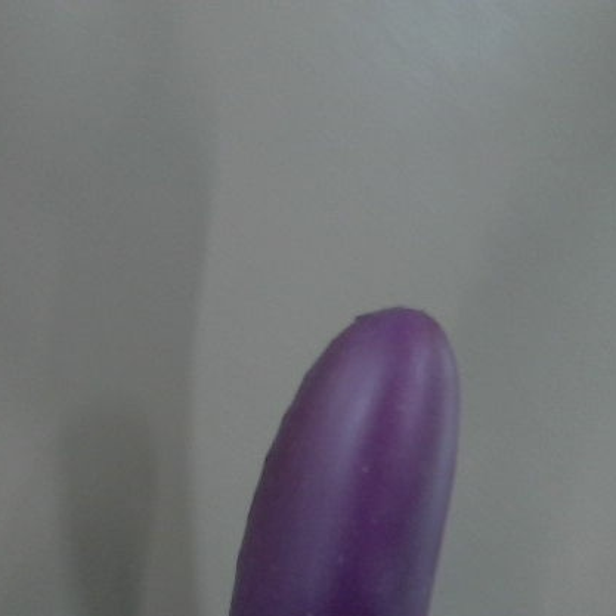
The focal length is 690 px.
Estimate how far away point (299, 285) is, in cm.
23.7
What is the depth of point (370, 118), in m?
0.24
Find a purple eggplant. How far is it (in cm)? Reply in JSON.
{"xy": [341, 545], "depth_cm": 13.0}
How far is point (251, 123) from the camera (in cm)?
23.0
